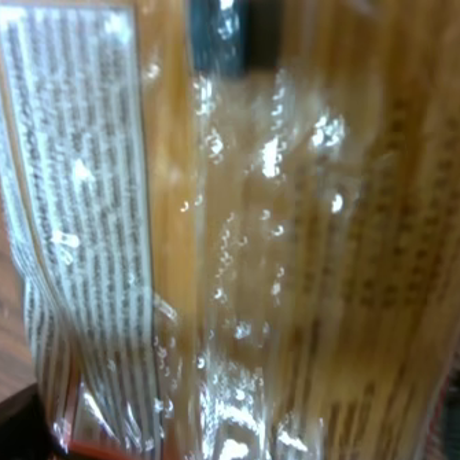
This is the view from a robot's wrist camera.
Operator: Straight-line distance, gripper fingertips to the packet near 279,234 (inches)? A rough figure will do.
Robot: 2
